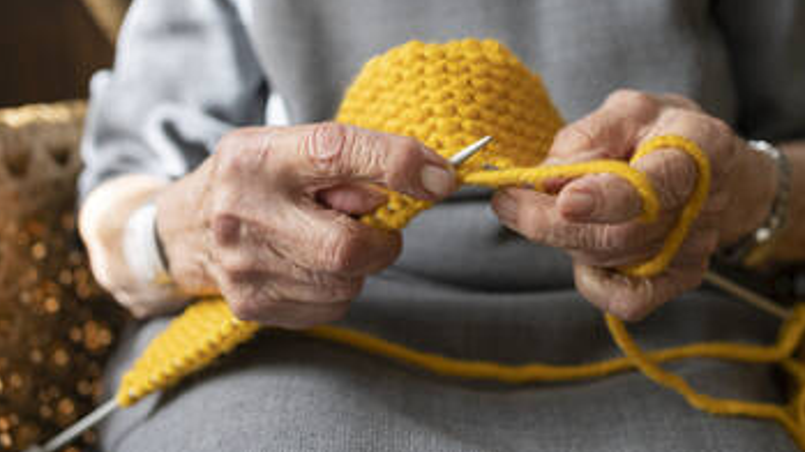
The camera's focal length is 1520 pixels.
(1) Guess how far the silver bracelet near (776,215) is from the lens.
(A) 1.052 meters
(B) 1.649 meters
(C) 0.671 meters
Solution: (C)
